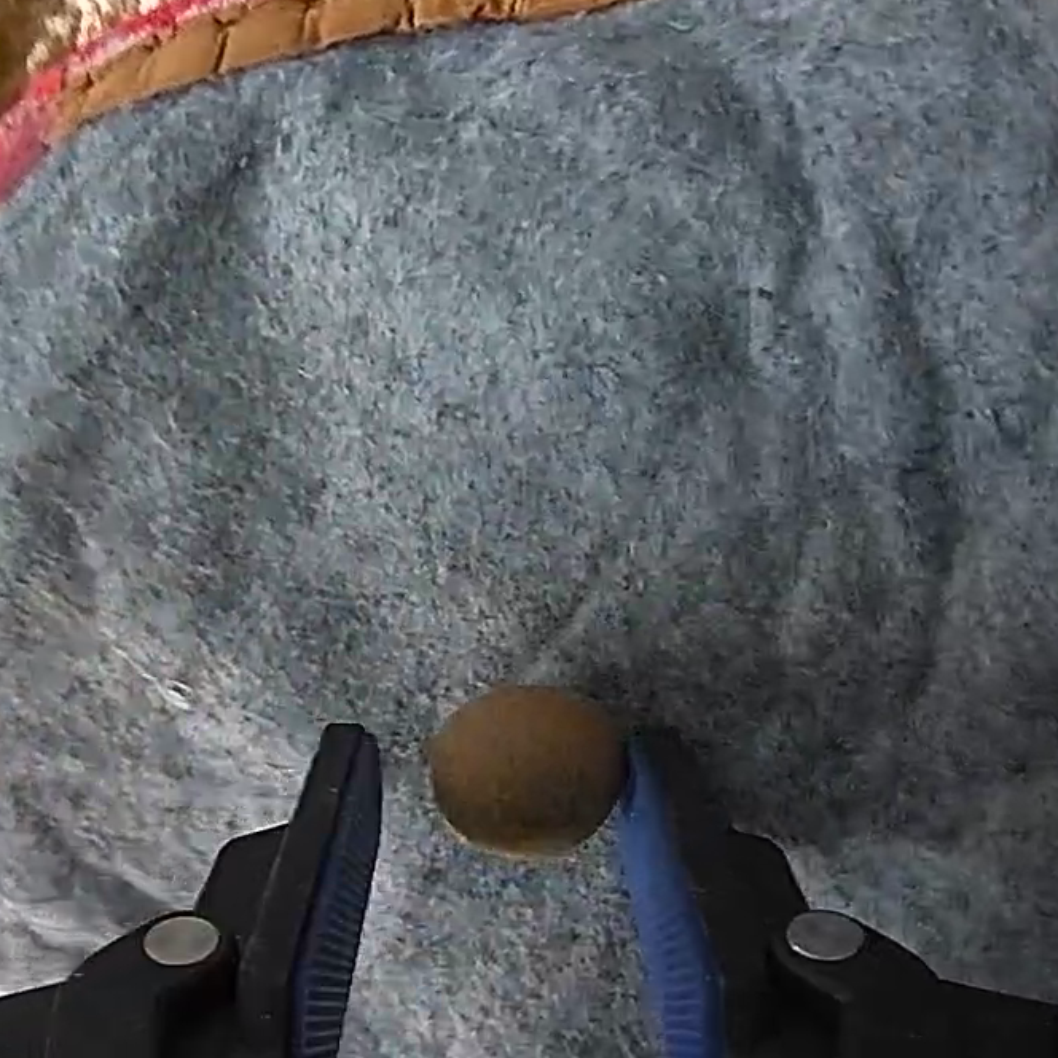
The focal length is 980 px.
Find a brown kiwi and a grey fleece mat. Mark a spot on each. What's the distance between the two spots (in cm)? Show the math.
Brown kiwi: at (526, 771), depth ≈ 10.7 cm
Grey fleece mat: at (786, 360), depth ≈ 10.7 cm
Gap across the image ≈ 5.5 cm
Depth gap = 10.7 − 10.7 = 0.0 cm
Straight-line distance = √(gap across the image² + depth gap²) = √(5.5² + 0.0²) = 5.5 cm
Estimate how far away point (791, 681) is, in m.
0.107
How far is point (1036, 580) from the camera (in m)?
0.093
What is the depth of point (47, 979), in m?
0.146
